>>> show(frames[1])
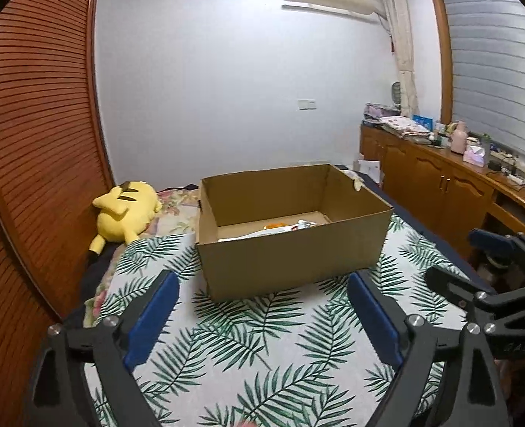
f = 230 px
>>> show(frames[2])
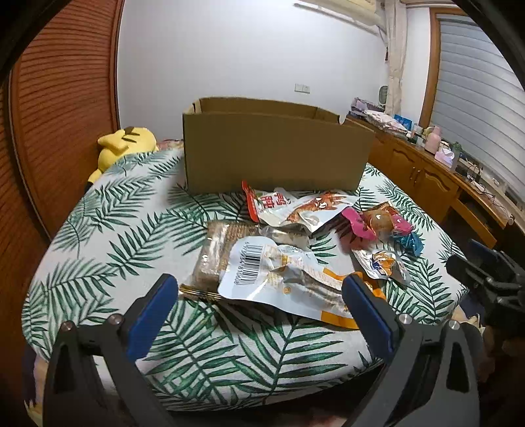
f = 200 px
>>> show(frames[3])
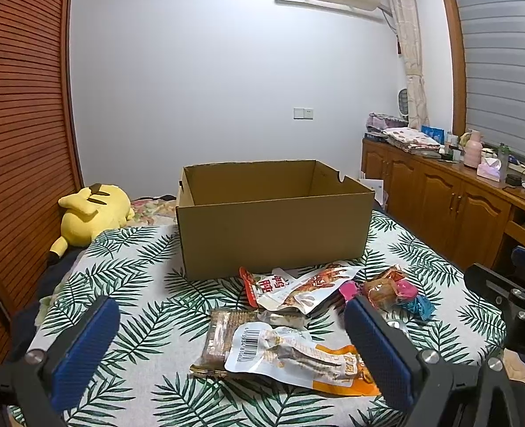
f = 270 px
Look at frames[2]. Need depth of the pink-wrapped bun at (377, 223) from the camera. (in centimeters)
23.7 centimeters
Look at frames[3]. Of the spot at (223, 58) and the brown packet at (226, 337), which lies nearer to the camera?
The brown packet at (226, 337)
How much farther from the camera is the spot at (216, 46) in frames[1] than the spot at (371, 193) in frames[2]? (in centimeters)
116.3 centimeters
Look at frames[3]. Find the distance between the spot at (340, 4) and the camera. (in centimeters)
177.4 centimeters
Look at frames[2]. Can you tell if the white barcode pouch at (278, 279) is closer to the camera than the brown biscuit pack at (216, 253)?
Yes
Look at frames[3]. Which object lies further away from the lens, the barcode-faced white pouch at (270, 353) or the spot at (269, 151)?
The spot at (269, 151)
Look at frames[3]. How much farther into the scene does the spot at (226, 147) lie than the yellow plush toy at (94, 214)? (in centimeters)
122.8 centimeters
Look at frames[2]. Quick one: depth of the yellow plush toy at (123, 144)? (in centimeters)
72.0 centimeters
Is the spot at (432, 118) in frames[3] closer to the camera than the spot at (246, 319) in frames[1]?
No
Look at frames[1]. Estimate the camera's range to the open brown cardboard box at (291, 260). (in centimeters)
32.2 centimeters
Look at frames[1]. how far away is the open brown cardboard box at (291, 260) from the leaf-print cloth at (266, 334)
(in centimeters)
11.4 centimeters
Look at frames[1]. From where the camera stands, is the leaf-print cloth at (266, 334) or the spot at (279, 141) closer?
The leaf-print cloth at (266, 334)
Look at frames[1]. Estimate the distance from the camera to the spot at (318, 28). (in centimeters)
155.6 centimeters
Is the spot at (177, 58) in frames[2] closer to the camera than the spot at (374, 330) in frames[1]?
No
